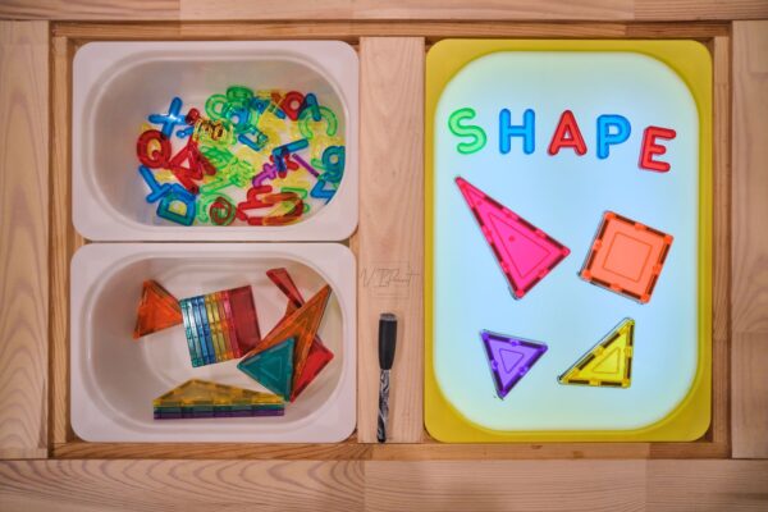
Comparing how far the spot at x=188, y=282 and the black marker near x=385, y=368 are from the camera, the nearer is the black marker near x=385, y=368.
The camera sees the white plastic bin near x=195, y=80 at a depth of 73 centimeters.
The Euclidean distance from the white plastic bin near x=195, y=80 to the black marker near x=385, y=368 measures 39 centimeters.
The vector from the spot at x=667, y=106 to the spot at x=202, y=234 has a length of 51 centimeters.
